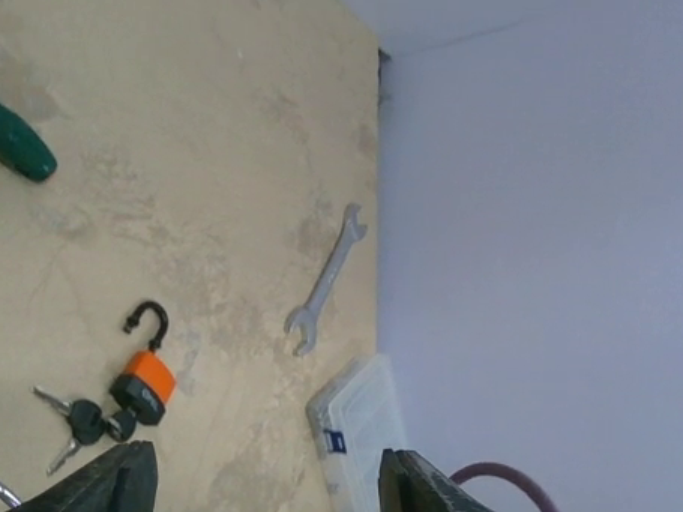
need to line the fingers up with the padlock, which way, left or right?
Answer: left
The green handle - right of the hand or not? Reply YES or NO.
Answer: NO
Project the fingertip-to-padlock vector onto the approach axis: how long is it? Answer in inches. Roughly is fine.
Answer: approx. 9 in
